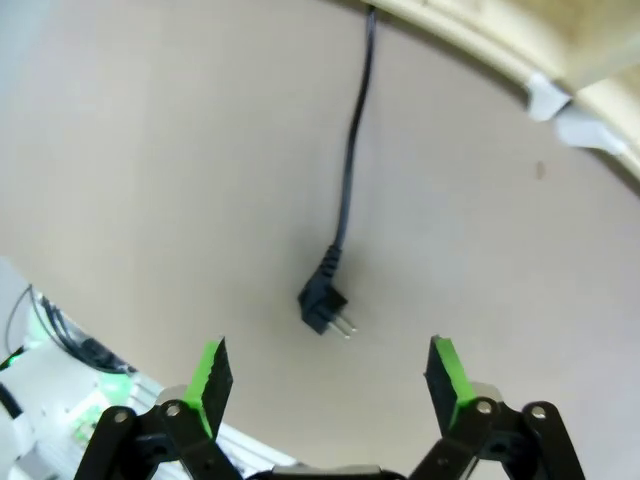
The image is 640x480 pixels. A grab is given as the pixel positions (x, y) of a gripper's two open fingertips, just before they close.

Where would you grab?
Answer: [[300, 269], [357, 307]]

